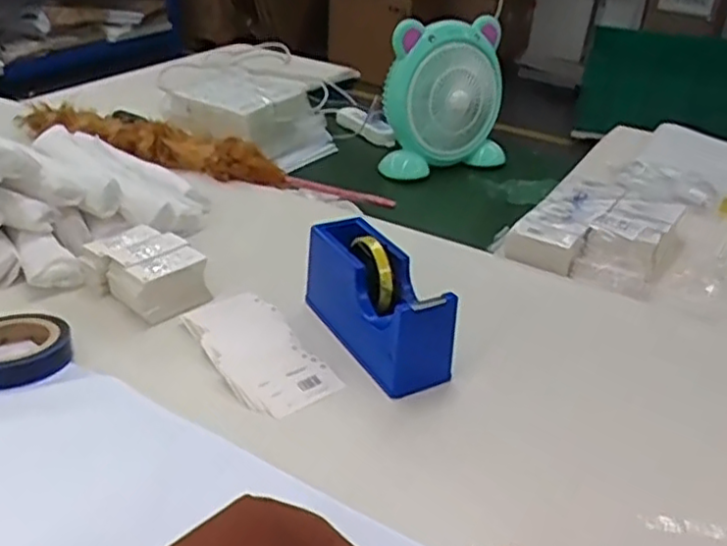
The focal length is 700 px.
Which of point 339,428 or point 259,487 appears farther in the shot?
point 339,428

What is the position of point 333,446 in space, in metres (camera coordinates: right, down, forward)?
(-0.030, 0.173, 0.699)

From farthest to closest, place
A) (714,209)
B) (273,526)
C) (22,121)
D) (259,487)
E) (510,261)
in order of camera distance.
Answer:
(22,121), (714,209), (510,261), (259,487), (273,526)

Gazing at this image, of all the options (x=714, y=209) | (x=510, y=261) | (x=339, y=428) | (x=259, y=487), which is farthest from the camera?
(x=714, y=209)

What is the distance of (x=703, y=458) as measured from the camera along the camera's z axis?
0.929 meters

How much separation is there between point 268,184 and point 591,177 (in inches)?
20.27

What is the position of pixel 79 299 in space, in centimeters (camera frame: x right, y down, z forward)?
(-34.2, 3.1, 84.4)

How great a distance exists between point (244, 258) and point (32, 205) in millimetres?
326

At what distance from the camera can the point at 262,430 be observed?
67.6 centimetres

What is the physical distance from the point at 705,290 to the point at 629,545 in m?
0.330

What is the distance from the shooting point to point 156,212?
0.908m

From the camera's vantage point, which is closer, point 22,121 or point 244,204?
point 244,204

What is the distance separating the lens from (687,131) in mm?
1285

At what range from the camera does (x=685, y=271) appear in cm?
92.0

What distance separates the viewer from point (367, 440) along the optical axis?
71.3 centimetres

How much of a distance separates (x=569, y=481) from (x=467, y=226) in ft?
1.979

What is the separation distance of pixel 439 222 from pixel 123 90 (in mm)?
827

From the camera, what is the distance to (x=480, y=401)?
77.6 centimetres

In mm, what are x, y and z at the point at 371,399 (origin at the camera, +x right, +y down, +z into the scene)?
(8, 130, 722)

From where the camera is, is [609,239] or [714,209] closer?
[609,239]

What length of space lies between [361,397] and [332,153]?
75.8 centimetres

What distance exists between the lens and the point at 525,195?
124.6 centimetres

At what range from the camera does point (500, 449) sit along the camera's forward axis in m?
0.763
